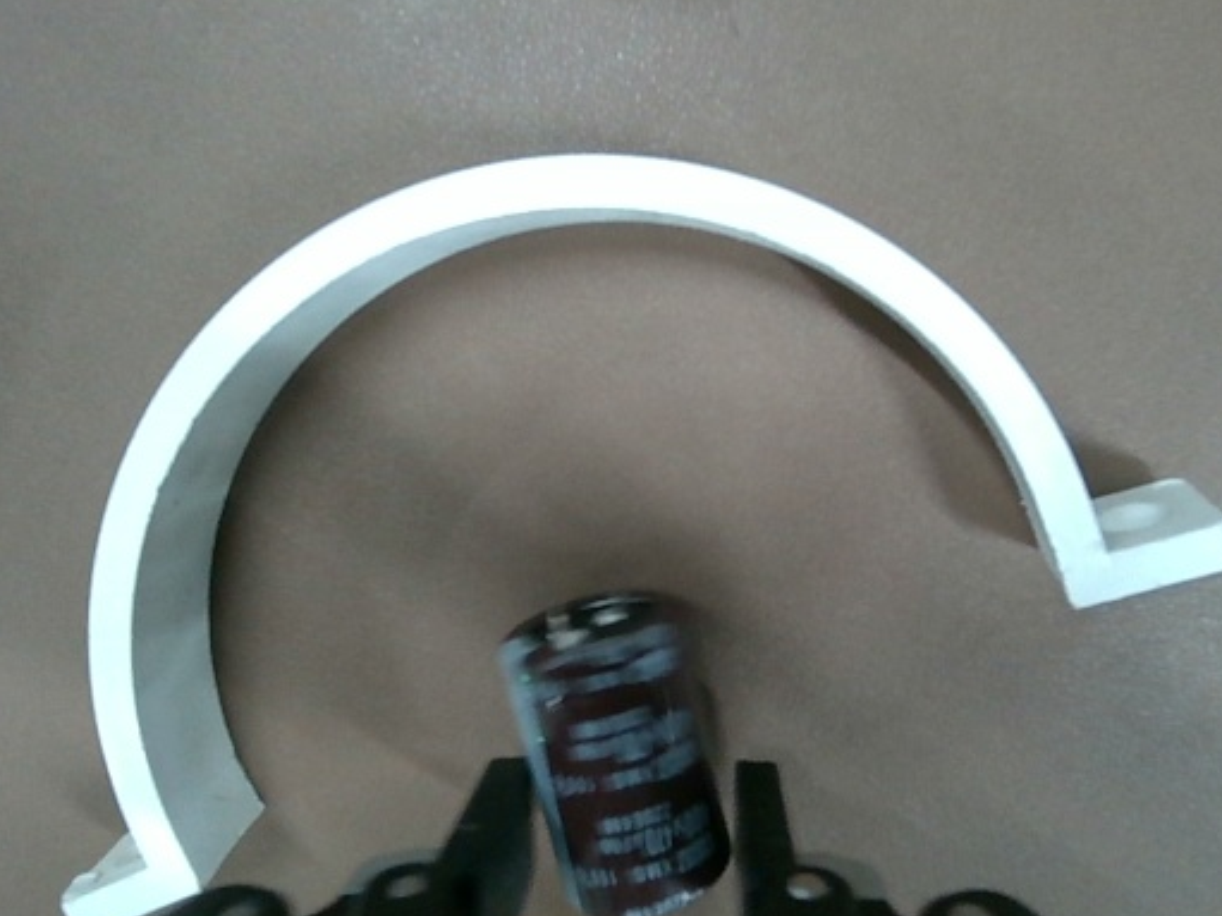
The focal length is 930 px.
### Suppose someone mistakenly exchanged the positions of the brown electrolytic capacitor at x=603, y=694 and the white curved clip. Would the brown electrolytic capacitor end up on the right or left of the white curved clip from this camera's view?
right

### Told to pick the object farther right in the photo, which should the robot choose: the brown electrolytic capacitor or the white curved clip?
the white curved clip

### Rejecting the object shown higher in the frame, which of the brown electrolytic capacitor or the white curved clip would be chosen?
the brown electrolytic capacitor

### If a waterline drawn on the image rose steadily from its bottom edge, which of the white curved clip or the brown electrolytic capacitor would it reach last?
the white curved clip

